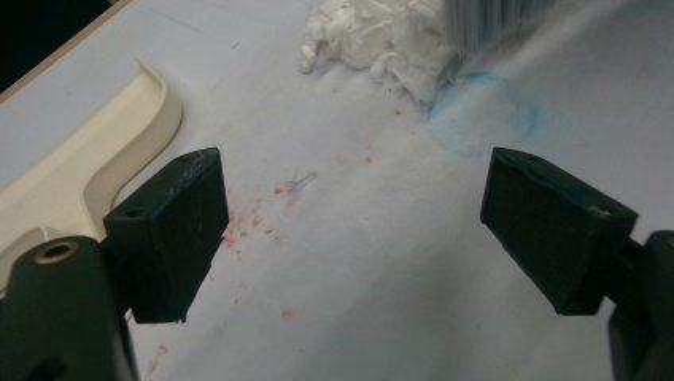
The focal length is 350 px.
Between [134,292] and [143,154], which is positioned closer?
[134,292]

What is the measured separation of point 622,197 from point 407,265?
0.077m

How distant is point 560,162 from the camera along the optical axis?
0.429 feet

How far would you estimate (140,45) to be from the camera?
0.991ft

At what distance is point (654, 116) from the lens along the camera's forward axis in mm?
128

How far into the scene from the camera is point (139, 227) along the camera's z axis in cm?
6.9

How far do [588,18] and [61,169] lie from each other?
32.7 cm

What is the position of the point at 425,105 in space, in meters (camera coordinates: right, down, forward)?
(0.042, -0.041, 0.165)

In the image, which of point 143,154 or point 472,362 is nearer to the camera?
point 472,362

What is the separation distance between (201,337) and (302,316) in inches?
1.81

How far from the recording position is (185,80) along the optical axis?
248 mm

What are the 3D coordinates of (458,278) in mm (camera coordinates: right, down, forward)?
(43, 31, 122)

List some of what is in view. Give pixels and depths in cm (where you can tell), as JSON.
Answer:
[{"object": "scraps", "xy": [374, 38], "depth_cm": 19.5}, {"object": "pale blue ring stain", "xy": [480, 111]}]

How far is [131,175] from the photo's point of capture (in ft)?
0.672

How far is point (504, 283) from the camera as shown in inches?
4.58

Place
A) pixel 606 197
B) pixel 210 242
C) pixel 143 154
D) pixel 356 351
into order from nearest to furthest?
pixel 606 197 → pixel 210 242 → pixel 356 351 → pixel 143 154

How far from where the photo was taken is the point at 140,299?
7.4 cm

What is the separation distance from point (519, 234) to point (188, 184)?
83 mm
